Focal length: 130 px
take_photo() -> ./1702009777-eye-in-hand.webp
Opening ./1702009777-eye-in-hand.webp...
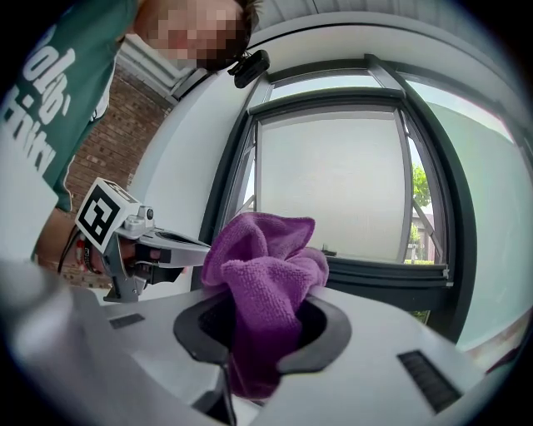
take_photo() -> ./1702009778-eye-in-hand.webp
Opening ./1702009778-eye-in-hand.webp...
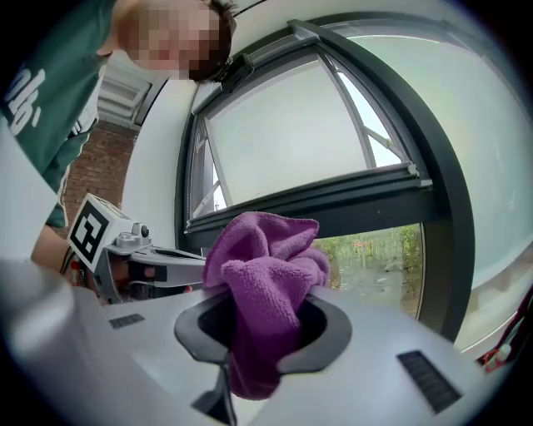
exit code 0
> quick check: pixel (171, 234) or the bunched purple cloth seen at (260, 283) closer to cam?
bunched purple cloth seen at (260, 283)
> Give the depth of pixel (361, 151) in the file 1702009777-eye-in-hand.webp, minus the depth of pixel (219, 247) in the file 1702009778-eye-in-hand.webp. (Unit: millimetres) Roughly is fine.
391
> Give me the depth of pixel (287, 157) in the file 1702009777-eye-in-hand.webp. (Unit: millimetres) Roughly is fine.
651
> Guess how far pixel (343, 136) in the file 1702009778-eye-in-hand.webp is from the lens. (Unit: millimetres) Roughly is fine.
431
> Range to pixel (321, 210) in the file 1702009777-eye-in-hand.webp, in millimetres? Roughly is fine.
566
